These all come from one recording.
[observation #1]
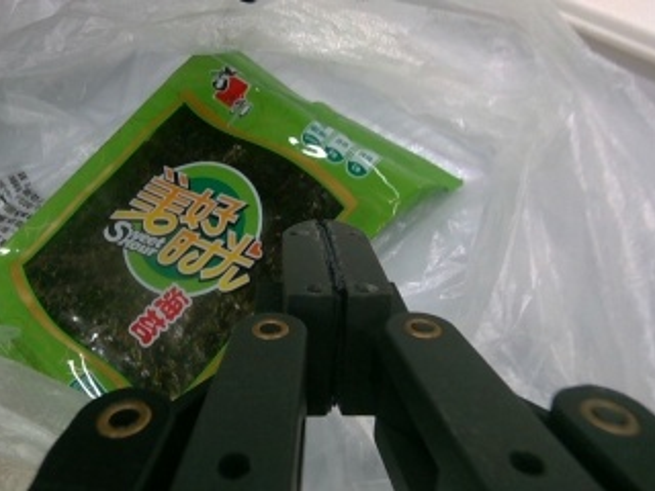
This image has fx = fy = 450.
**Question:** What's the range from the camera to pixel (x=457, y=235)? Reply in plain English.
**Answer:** Pixel (x=457, y=235) sits 6.1 inches from the camera.

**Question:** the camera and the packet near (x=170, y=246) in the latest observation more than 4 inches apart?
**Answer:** Yes.

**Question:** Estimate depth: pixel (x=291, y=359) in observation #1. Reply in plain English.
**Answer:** From where the picture was taken, pixel (x=291, y=359) in observation #1 is about 2.5 inches away.

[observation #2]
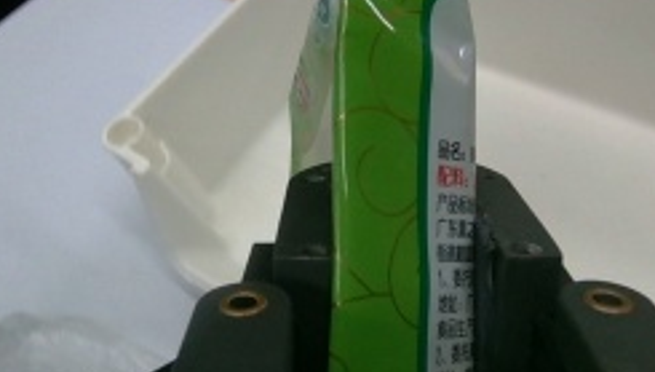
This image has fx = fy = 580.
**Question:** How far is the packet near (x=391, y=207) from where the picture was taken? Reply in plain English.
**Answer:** Along the camera's viewing axis, the packet near (x=391, y=207) is 3.1 inches out.

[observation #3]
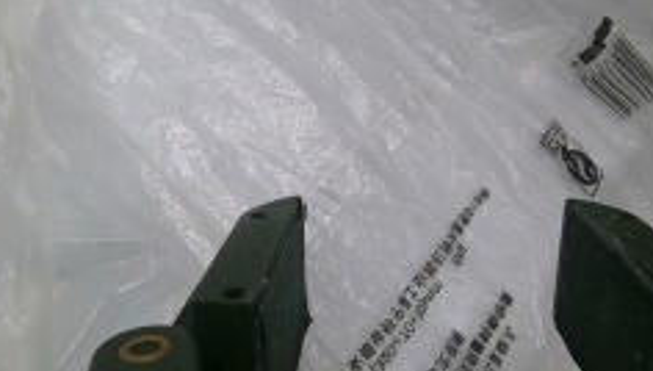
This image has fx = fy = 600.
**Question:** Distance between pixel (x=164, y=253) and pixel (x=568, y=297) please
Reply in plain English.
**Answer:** The real-world distance between pixel (x=164, y=253) and pixel (x=568, y=297) is approximately 3.0 inches.

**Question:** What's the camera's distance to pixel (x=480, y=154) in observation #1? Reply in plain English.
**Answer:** Measured from the camera, pixel (x=480, y=154) in observation #1 is 6.6 inches away.

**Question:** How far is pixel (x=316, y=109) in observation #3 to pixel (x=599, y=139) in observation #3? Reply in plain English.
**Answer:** The distance separating pixel (x=316, y=109) in observation #3 and pixel (x=599, y=139) in observation #3 is roughly 3.4 inches.

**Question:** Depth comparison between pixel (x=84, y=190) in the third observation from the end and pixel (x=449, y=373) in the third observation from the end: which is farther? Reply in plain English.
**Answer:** When pixel (x=84, y=190) in the third observation from the end and pixel (x=449, y=373) in the third observation from the end are compared by camera distance, the farther is pixel (x=84, y=190) in the third observation from the end.

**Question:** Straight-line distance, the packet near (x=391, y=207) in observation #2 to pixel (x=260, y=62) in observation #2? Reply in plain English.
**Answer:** From the packet near (x=391, y=207) in observation #2 to pixel (x=260, y=62) in observation #2 it is 10.2 inches.

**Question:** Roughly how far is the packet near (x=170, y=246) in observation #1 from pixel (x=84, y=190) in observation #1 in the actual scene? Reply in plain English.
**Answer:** Measured point to point, the packet near (x=170, y=246) in observation #1 and pixel (x=84, y=190) in observation #1 are 1.7 inches apart.

